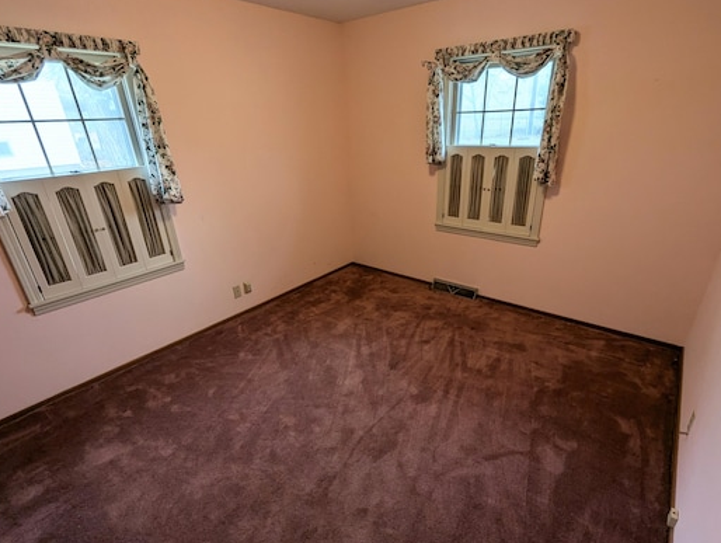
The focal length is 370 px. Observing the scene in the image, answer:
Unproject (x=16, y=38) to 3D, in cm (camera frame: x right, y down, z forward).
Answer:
(-181, -122, 197)

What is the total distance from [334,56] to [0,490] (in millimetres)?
4100

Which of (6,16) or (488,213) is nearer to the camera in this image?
(6,16)

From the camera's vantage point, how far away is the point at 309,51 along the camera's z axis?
11.5 ft

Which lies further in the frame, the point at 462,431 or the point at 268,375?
the point at 268,375

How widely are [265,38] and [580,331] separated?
11.7 ft

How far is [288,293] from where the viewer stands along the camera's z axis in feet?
12.8

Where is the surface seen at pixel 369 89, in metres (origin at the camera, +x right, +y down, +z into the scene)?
(0.09, -1.83, 3.75)

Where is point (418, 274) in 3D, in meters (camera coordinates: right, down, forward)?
(0.64, 0.04, 4.06)

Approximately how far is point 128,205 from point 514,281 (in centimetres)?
319

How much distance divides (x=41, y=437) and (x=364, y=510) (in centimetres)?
198

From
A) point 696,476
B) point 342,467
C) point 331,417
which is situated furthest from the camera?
point 331,417

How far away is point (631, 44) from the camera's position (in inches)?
93.8

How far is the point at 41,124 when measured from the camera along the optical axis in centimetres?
218

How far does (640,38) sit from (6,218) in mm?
3947

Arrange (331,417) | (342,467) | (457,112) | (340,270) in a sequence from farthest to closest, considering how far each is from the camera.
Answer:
(340,270)
(457,112)
(331,417)
(342,467)

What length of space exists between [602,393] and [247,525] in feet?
7.17

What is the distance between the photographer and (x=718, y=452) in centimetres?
124

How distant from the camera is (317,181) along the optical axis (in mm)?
3937

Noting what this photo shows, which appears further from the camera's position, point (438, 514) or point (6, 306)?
point (6, 306)

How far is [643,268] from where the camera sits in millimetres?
2702

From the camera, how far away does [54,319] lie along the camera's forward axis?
2365 mm

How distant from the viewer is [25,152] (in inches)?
84.7
